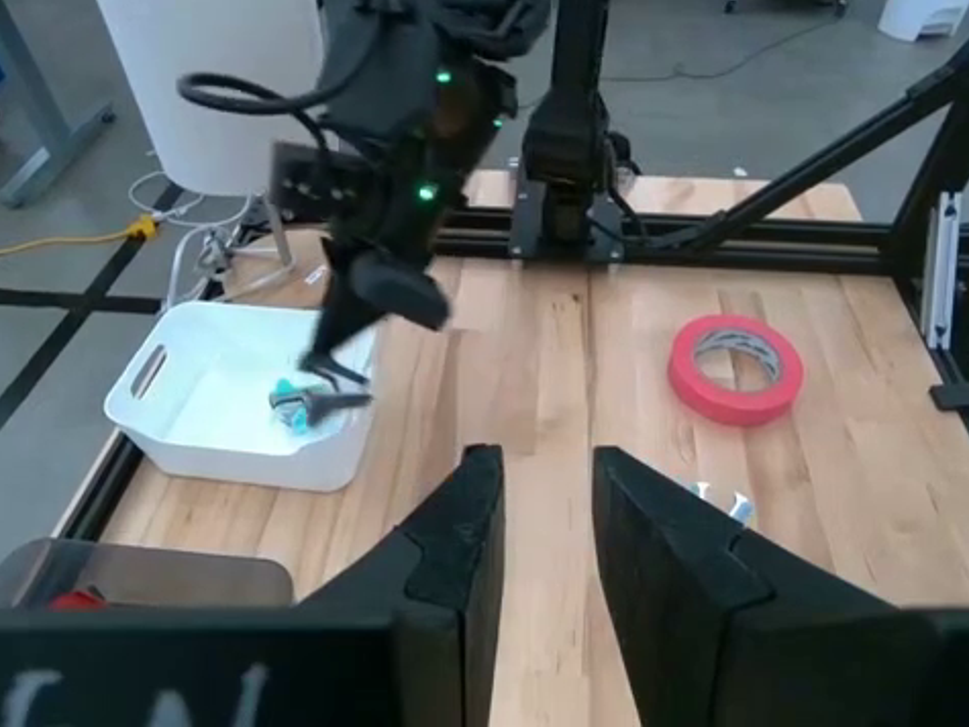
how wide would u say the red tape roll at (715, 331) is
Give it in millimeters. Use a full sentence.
From the image, the width of the red tape roll at (715, 331) is estimated at 117 millimeters.
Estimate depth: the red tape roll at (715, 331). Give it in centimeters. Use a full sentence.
From where the picture was taken, the red tape roll at (715, 331) is about 64.1 centimeters away.
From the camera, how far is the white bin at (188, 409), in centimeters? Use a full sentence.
Along the camera's viewing axis, the white bin at (188, 409) is 59.5 centimeters out.
